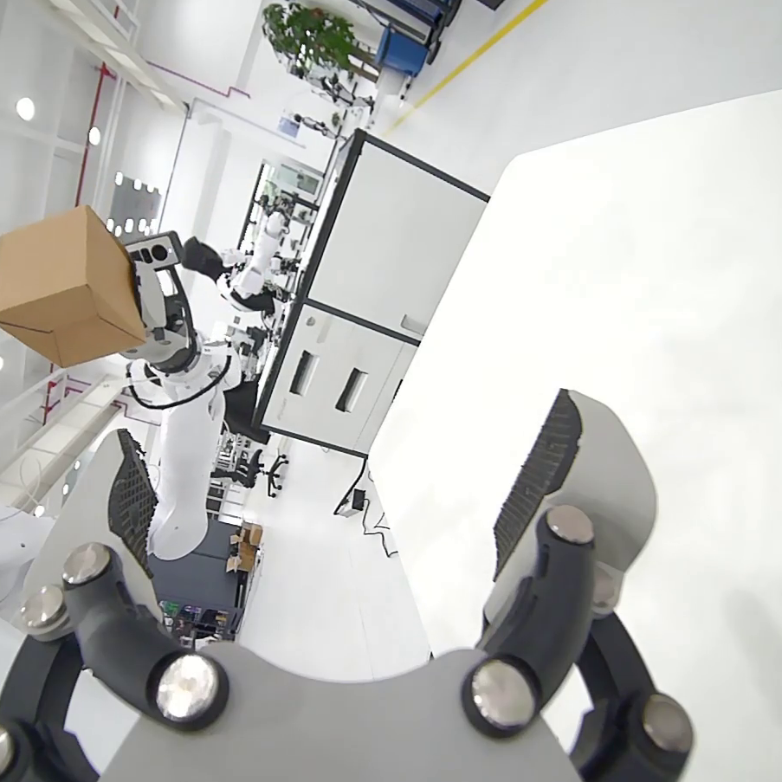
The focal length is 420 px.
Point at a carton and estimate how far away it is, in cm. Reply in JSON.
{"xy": [61, 301], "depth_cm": 29.1}
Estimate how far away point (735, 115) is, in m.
0.30
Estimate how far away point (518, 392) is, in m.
0.47
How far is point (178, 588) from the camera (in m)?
4.14
